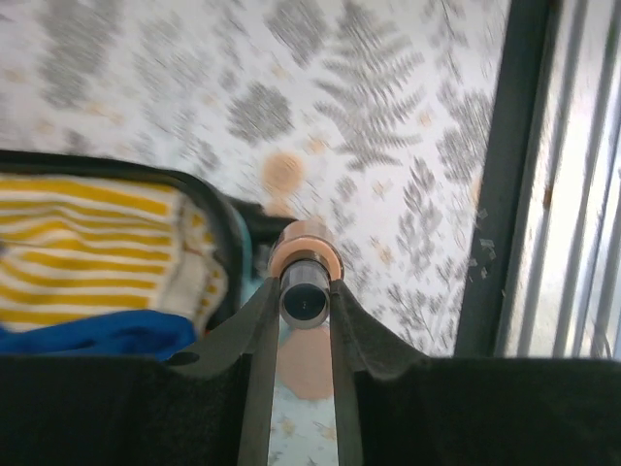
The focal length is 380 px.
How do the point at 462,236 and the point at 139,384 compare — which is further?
the point at 462,236

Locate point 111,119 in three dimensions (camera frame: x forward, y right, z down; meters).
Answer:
(0.372, -0.201, -0.118)

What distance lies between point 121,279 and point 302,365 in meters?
0.17

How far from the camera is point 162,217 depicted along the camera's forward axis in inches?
10.96

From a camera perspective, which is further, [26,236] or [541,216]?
[541,216]

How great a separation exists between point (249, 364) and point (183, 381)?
0.03 metres

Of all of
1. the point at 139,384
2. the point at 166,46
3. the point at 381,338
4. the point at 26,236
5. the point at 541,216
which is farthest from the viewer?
the point at 166,46

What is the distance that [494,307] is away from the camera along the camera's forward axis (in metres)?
0.35

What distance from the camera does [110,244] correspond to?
0.994 feet

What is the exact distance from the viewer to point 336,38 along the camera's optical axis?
1.130ft

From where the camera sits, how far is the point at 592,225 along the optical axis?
12.82 inches

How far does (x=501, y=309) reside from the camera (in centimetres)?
34.5

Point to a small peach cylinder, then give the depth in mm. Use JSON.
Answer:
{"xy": [303, 250], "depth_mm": 164}

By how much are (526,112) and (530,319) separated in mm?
188

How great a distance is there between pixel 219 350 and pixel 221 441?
0.065 feet

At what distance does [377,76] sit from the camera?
34.2 centimetres

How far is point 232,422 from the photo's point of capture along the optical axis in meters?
0.06

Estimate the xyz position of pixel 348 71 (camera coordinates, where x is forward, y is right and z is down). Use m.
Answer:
(0.344, 0.033, -0.153)
